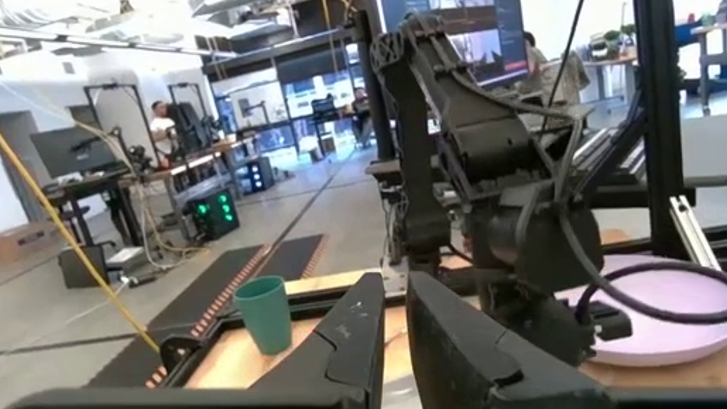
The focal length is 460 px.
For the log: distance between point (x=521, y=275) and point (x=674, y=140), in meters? 0.500 m.
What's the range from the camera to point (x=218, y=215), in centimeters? 518.3 cm.
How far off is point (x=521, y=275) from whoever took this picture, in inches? 12.4 in.
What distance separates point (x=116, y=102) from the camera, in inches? 217.0 in.
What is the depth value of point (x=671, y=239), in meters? 0.689 m.
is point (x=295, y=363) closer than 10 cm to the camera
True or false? True.
